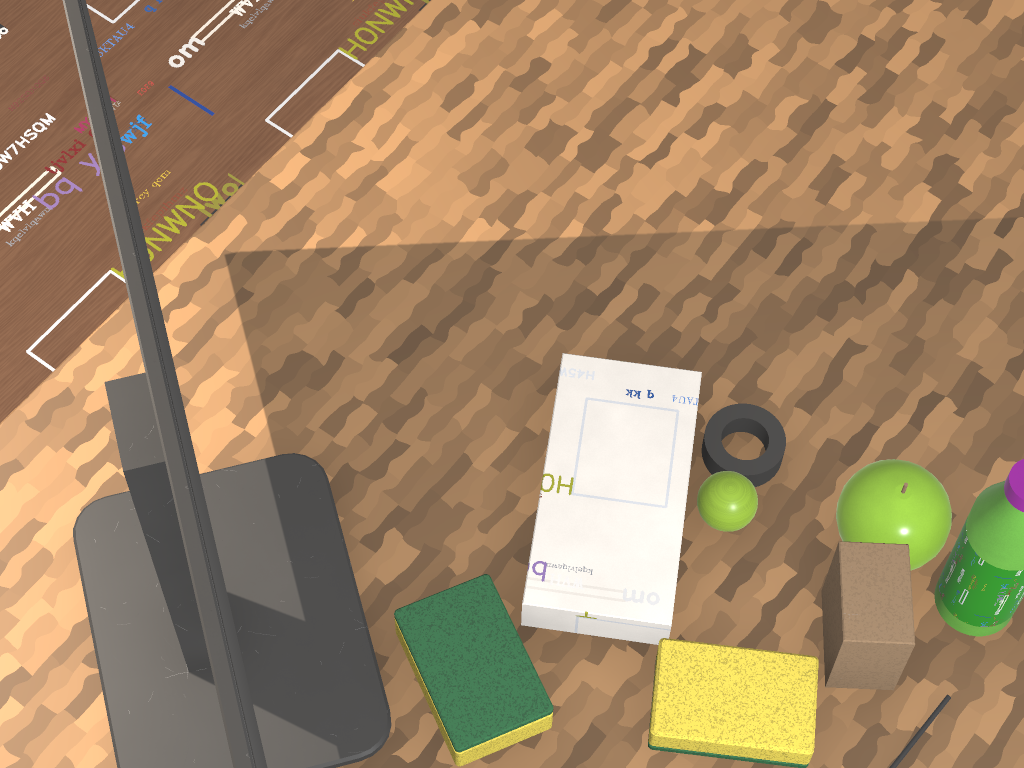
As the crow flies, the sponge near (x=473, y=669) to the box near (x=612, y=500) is 15 cm.
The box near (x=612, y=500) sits 130 cm from the camera.
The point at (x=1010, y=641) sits 130 cm from the camera.
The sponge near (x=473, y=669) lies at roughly 125 cm from the camera.
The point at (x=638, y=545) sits 129 cm from the camera.
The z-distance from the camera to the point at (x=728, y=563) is 132 cm.
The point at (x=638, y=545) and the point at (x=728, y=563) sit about 7 cm from each other.
